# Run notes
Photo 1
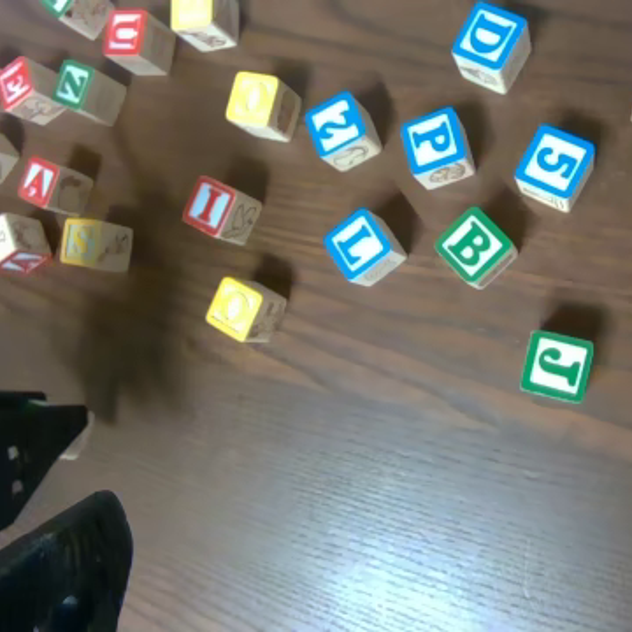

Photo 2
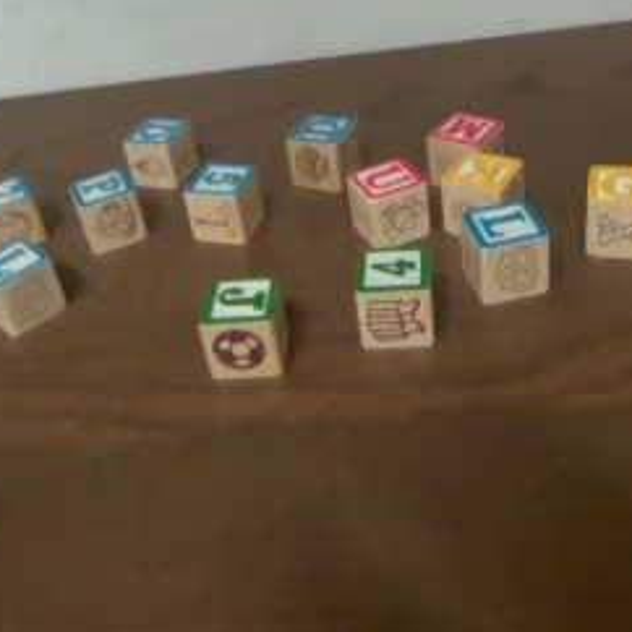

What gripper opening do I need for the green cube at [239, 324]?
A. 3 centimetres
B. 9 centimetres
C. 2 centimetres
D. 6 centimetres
A
